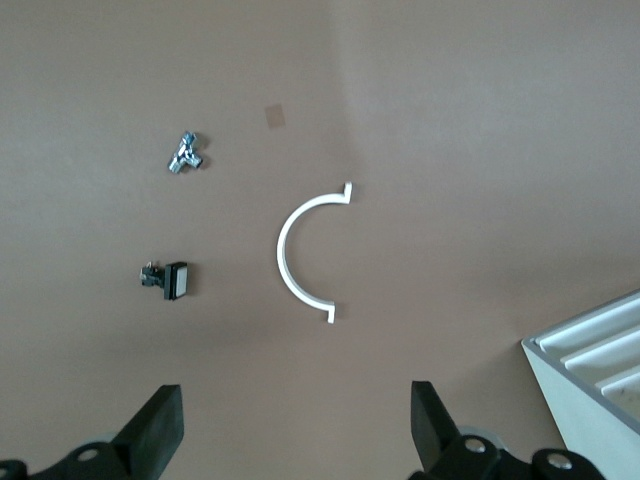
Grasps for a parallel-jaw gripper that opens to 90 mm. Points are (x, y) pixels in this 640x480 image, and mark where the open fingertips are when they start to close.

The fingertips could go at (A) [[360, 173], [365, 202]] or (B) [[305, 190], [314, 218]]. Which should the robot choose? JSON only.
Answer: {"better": "B", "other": "misses"}

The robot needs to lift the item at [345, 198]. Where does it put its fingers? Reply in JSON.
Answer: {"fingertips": [[271, 243], [293, 246]]}

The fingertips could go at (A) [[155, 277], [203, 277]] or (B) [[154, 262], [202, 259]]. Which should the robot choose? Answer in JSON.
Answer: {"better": "A", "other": "slips"}

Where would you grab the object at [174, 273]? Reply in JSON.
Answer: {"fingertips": [[174, 253], [181, 304]]}

